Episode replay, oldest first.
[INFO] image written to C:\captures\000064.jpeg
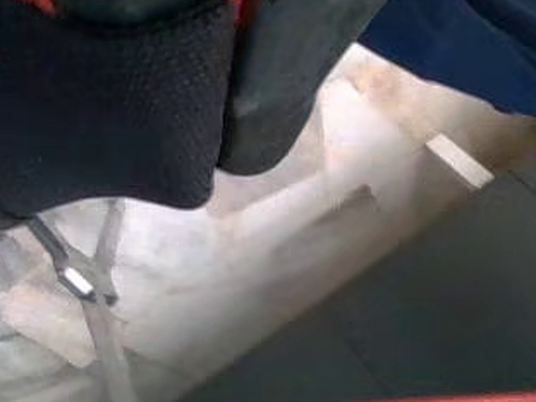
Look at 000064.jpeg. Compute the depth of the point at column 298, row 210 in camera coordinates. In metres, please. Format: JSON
{"estimate_m": 1.31}
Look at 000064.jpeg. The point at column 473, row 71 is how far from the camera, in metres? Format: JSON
{"estimate_m": 0.43}
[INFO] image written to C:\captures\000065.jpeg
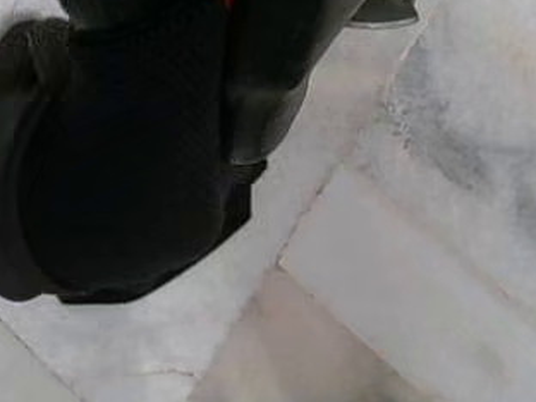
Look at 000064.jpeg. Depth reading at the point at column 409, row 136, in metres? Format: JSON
{"estimate_m": 1.37}
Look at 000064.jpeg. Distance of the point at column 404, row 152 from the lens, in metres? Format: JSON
{"estimate_m": 1.39}
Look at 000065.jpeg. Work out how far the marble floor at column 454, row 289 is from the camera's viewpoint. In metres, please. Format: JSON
{"estimate_m": 0.68}
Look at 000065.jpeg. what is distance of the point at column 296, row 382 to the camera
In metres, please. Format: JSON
{"estimate_m": 0.67}
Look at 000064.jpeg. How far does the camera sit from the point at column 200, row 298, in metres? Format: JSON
{"estimate_m": 1.33}
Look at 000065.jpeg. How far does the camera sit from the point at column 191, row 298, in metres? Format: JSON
{"estimate_m": 0.64}
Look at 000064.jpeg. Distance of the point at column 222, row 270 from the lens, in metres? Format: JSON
{"estimate_m": 1.31}
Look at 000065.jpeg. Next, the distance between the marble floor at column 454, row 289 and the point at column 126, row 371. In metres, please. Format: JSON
{"estimate_m": 0.32}
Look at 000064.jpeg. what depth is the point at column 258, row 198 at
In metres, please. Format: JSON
{"estimate_m": 1.24}
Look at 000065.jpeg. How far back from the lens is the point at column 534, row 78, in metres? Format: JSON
{"estimate_m": 0.66}
